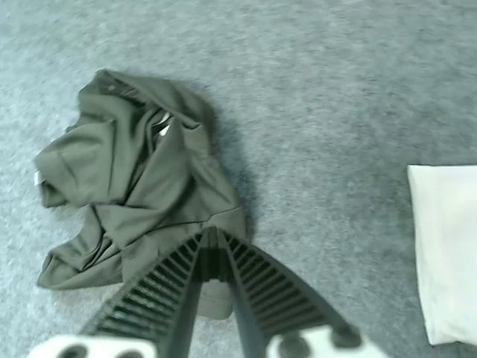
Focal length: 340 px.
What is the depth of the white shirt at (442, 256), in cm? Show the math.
True span ≈ 14.5 cm
Endpoints: (442, 166), (442, 343)
Span in pixels = 343 - 166 = 177 px
Depth = focal length · true span / span in pixels = 340 · 14.5 / 177 = 27.9 cm
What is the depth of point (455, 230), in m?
0.282
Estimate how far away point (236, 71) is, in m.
0.333
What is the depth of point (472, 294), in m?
0.273
